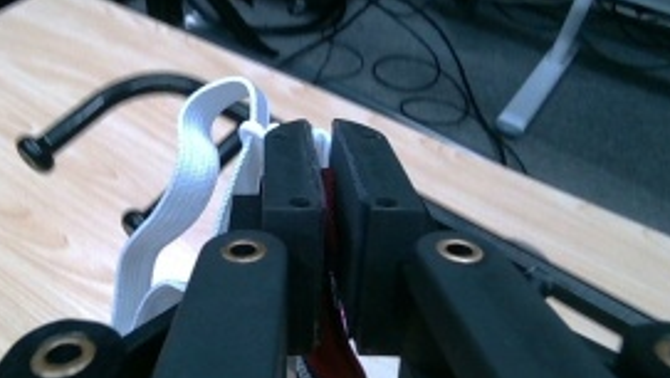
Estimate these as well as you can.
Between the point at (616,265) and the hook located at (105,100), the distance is 33.8 centimetres.
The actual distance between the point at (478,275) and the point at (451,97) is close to 144.3 centimetres.
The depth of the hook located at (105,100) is 16.6 centimetres.
